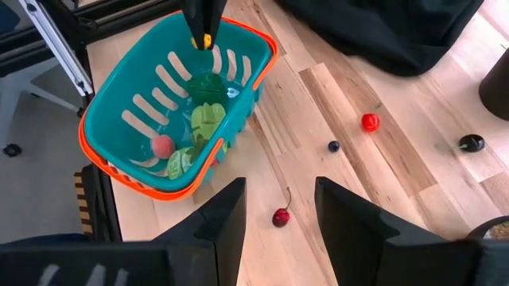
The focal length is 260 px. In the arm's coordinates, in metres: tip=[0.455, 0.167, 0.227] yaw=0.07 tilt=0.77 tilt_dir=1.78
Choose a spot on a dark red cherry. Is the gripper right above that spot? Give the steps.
Dark red cherry: at (280, 216)
Going straight down, the gripper lands at: (292, 229)
Offset right in the picture ~ -0.014 m
Offset up in the picture ~ 0.015 m
Picture right, in the arm's axes = (cos(yaw), sin(yaw)) = (cos(0.07), sin(0.07)) = (0.998, 0.070)
Picture up, in the arm's axes = (-sin(yaw), cos(yaw)) = (-0.070, 0.998)
Move = offset right * picture right + offset up * picture up = -0.014 * (0.998, 0.070) + 0.015 * (-0.070, 0.998) = (-0.015, 0.014) m
Target = tip + move = (0.455, 0.167) + (-0.015, 0.014) = (0.440, 0.181) m
Distance to move = sqrt((-0.015)**2 + 0.014**2) = 0.021 m
Lined up (within 0.02 m)? 0.021 >= 0.02, so no
